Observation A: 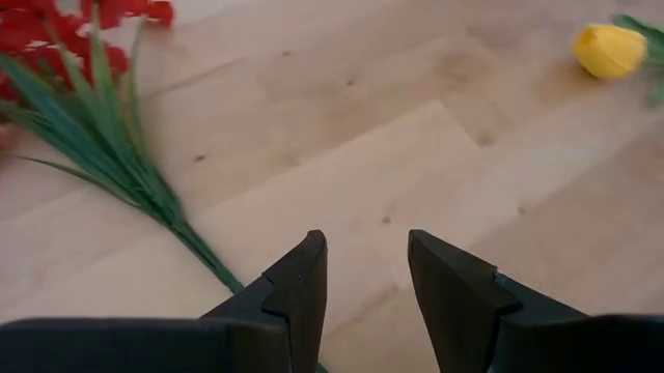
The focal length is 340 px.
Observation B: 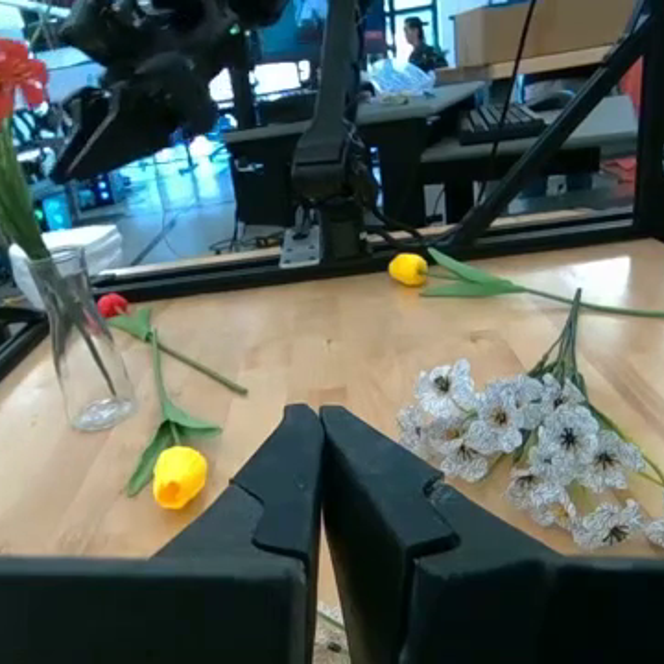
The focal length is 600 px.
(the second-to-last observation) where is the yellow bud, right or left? Right.
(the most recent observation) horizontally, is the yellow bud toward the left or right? Left.
